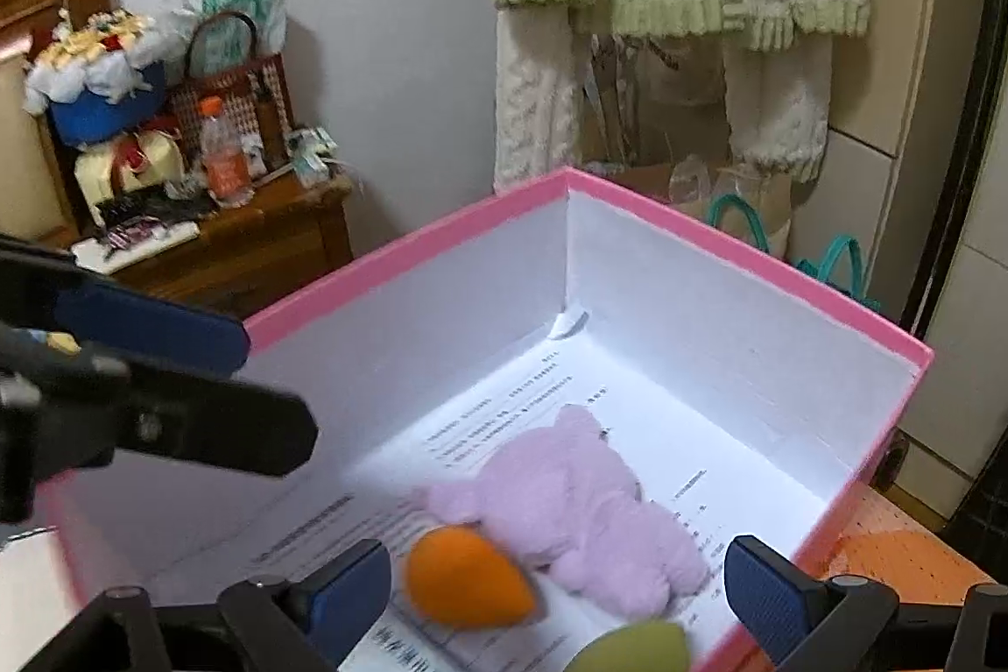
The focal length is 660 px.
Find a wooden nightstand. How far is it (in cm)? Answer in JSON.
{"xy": [233, 244], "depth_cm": 86.1}
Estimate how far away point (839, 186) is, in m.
1.025
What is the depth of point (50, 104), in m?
0.703
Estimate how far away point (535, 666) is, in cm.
24.6
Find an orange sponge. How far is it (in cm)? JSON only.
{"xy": [465, 581], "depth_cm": 24.4}
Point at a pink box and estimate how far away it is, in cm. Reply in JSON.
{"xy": [426, 244], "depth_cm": 27.9}
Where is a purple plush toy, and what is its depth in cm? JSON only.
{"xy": [574, 515], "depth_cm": 26.0}
